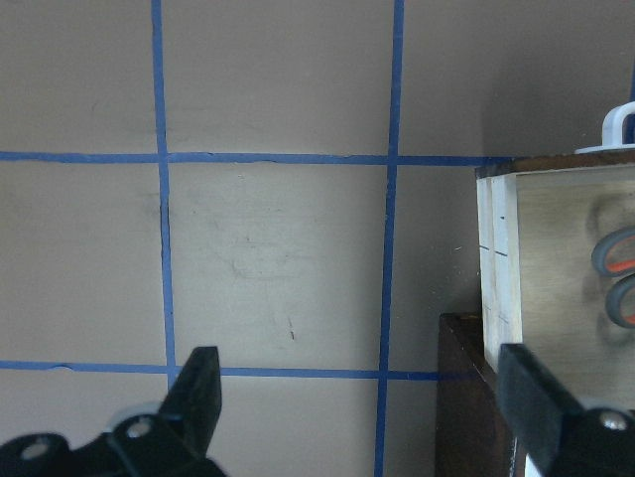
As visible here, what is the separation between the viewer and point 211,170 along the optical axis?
1.606 feet

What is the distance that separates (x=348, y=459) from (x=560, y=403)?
0.489 m

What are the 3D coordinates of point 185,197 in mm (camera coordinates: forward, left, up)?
(495, 150, 43)

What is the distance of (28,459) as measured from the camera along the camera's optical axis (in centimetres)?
8.9

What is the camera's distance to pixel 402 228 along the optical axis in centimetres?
49.5

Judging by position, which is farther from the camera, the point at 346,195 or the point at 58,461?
the point at 346,195

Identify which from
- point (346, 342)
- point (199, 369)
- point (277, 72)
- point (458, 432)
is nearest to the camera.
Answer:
point (199, 369)

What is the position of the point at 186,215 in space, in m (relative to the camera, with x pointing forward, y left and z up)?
(0.498, 0.150, 0.024)

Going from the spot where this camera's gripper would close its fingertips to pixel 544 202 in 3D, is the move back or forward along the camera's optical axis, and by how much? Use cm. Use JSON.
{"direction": "forward", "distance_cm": 20.8}

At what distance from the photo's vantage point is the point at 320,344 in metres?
0.519

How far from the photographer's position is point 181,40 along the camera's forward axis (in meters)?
0.468

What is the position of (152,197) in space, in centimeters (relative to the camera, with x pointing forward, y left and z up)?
(49.6, 18.5, 4.3)

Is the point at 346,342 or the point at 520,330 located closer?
the point at 520,330

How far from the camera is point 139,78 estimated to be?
47.5 centimetres

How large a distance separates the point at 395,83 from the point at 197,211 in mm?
245

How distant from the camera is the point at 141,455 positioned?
8.9 cm

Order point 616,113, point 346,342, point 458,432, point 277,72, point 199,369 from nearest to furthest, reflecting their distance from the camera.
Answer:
point 199,369
point 616,113
point 458,432
point 277,72
point 346,342

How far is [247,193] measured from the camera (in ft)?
1.617

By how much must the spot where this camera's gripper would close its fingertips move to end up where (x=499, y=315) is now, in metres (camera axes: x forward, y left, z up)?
(0.190, -0.120, -0.020)

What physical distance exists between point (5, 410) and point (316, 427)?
1.203ft

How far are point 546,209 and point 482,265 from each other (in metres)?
0.066

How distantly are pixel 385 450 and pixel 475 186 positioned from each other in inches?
12.54

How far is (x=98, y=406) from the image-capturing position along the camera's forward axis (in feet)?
1.769

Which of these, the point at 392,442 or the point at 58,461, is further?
the point at 392,442

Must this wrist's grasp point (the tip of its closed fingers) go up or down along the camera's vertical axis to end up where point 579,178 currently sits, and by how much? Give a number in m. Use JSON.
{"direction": "up", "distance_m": 0.085}

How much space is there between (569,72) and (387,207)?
225mm

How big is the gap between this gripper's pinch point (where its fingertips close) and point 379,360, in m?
0.378
